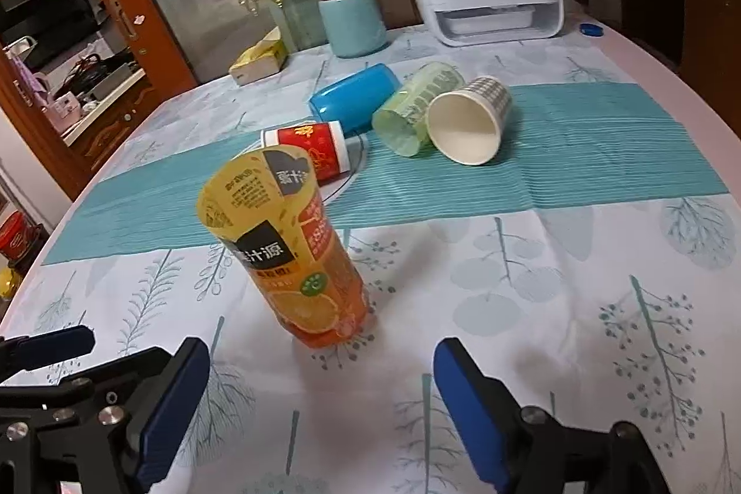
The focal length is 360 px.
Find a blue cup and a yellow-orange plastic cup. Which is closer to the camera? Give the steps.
Blue cup: pixel (350, 100), depth ≈ 37.5 cm
Yellow-orange plastic cup: pixel (282, 235), depth ≈ 16.5 cm
Comparison: 16.5 < 37.5
Answer: yellow-orange plastic cup
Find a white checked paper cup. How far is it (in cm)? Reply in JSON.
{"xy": [465, 118], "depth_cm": 29.0}
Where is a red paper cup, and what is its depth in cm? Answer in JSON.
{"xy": [325, 142], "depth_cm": 32.7}
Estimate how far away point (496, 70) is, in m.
0.419
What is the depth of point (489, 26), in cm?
46.7
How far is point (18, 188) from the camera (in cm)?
126.4
